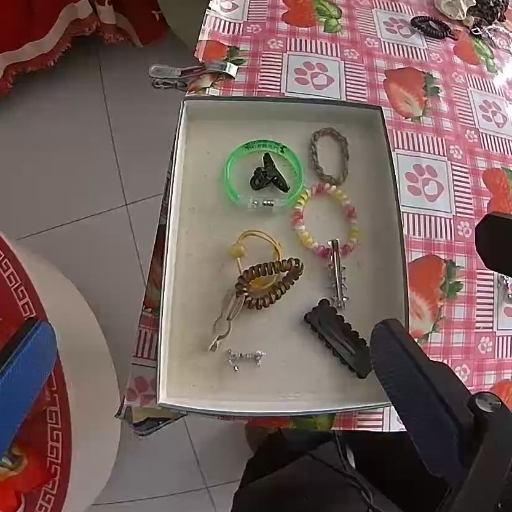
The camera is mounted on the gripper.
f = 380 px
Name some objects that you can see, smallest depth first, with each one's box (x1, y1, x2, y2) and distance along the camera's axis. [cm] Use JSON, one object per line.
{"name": "white shallow box", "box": [158, 97, 408, 416], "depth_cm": 30.7}
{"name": "black hair clip", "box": [304, 299, 372, 379], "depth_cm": 31.0}
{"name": "brown spiral hair tie", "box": [235, 258, 304, 310], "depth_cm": 31.4}
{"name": "silver hair clip", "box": [328, 239, 349, 310], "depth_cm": 31.8}
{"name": "beaded bracelet", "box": [291, 182, 360, 260], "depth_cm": 33.4}
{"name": "black hair clip", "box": [250, 152, 289, 193], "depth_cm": 35.2}
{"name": "green bracelet", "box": [222, 140, 304, 209], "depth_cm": 37.1}
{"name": "black hair clip", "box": [410, 15, 458, 41], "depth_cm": 43.2}

